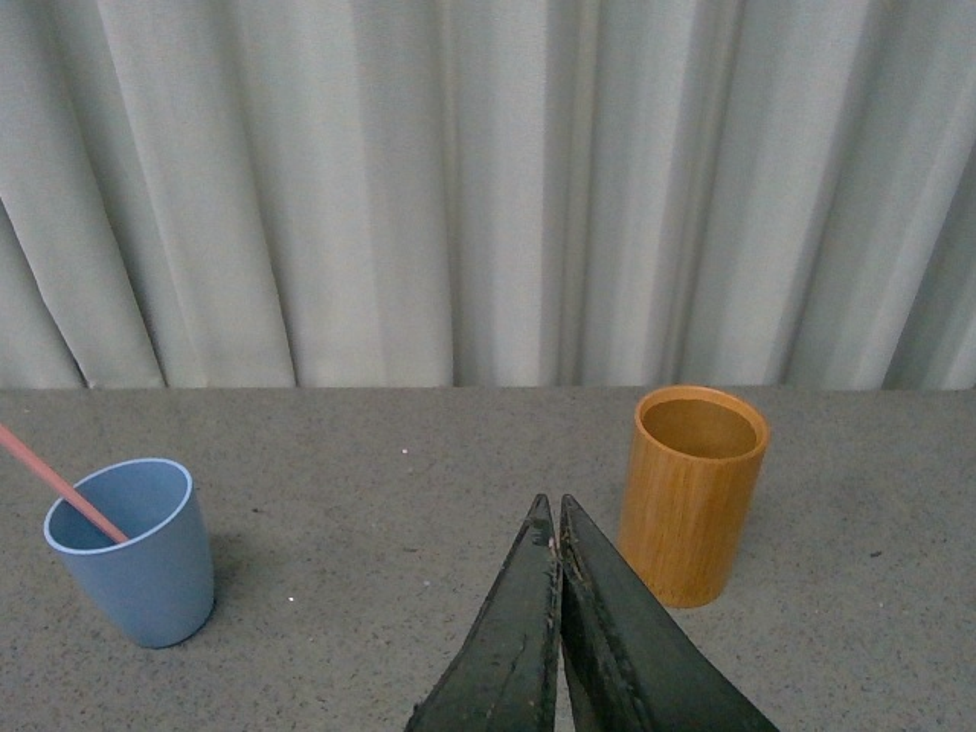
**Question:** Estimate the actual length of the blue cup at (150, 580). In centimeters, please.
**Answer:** 11.9 centimeters

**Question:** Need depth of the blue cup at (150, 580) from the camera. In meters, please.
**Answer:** 0.344 meters

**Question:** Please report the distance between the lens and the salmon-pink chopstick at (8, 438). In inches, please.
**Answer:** 13.0 inches

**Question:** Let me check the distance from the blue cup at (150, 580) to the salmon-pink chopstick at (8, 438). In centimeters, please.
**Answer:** 11.0 centimeters

